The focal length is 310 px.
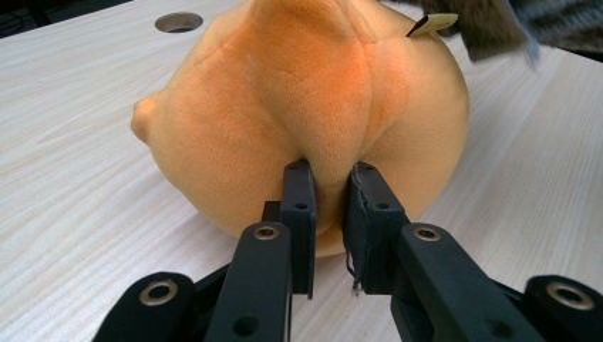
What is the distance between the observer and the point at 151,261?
0.521ft

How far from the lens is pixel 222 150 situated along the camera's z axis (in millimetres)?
98

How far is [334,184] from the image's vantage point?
94mm

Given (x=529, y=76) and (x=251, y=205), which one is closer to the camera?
(x=251, y=205)

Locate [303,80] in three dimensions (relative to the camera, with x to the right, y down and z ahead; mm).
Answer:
(1, -26, 87)

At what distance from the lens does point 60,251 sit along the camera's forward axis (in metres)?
0.16

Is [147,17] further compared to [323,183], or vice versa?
[147,17]

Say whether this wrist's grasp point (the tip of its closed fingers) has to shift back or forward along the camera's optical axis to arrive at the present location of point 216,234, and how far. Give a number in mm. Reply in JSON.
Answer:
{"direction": "forward", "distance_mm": 57}

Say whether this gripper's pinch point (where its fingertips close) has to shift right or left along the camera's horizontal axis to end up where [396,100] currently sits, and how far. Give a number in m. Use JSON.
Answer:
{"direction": "right", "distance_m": 0.019}

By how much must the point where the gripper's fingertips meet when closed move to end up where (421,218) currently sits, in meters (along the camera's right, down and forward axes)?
(0.062, 0.021, 0.070)

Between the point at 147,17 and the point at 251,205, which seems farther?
the point at 147,17

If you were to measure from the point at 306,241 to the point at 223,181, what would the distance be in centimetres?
4.0

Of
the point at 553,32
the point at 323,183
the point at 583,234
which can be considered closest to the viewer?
the point at 323,183

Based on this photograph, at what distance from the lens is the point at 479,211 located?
189 mm

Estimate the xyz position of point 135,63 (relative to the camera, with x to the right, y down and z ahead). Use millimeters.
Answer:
(-150, -97, 277)

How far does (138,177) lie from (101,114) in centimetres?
7.5

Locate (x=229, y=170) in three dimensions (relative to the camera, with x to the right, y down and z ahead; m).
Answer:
(-0.023, 0.000, 0.100)

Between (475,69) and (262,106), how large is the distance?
0.28 meters

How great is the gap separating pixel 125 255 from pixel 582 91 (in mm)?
387

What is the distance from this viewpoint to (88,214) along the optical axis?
174 mm

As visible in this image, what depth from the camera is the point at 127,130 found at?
219 millimetres

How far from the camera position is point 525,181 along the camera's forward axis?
0.21 m

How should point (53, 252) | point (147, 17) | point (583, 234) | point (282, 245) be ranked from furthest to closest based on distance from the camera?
1. point (147, 17)
2. point (583, 234)
3. point (53, 252)
4. point (282, 245)

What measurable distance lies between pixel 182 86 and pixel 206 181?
3.2 cm

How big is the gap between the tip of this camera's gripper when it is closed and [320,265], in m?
0.07

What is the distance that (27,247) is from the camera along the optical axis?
16.0 cm

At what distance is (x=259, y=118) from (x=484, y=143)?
20.2 centimetres
